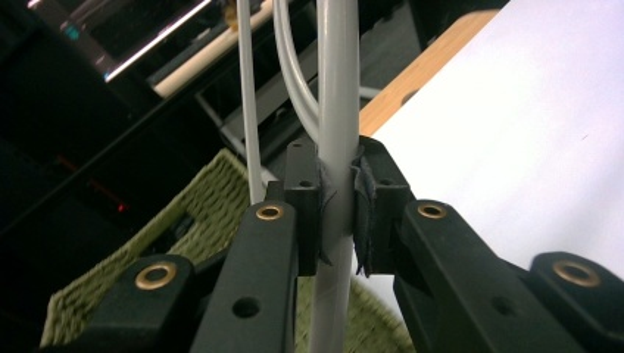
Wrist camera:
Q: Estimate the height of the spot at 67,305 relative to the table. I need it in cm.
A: 9.3 centimetres
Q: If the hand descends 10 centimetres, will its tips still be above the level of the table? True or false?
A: True
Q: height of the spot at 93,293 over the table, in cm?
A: 8.1 centimetres
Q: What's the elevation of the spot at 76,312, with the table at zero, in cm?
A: 8.0 centimetres
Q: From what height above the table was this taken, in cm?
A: 27.3 centimetres
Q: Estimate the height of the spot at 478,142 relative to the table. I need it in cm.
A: 0.0 centimetres
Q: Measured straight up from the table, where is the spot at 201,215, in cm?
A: 6.7 centimetres
